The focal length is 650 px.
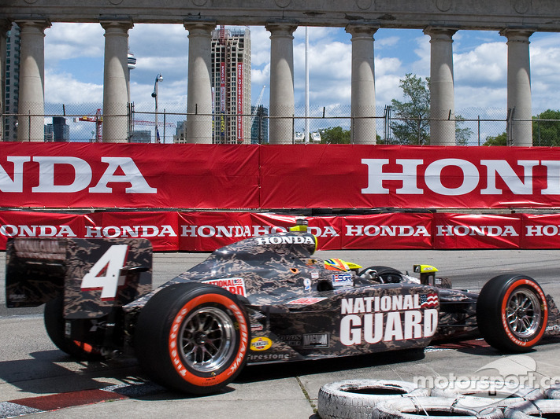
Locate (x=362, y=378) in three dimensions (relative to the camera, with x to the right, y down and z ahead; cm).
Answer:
(75, 154, 595)

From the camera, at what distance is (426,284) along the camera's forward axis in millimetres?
7360

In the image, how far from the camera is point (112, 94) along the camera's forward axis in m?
28.9

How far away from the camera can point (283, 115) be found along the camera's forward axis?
28.8m

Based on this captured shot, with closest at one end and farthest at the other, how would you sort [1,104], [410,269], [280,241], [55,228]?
[280,241], [410,269], [55,228], [1,104]

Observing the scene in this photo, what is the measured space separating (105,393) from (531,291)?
4468mm

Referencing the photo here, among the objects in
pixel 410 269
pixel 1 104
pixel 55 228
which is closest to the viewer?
pixel 410 269

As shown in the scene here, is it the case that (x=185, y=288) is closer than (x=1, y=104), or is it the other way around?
(x=185, y=288)

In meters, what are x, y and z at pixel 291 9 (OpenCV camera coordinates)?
(0.53, -9.05, 29.51)

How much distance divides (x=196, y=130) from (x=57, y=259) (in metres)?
23.4

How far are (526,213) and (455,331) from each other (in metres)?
12.5

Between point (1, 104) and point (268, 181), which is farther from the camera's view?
point (1, 104)

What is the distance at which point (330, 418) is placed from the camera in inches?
183

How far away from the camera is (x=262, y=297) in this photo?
618 cm

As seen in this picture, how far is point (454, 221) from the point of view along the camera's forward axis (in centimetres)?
1796

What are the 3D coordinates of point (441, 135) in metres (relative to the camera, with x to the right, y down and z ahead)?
(7.11, -3.26, 28.70)

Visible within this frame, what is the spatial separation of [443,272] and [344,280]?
24.2 ft

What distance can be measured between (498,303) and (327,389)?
265 cm

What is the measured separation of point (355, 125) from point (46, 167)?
47.1 feet

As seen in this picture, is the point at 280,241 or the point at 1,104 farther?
the point at 1,104

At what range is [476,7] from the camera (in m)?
30.5

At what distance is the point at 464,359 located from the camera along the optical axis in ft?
21.9

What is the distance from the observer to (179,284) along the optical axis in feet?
17.9
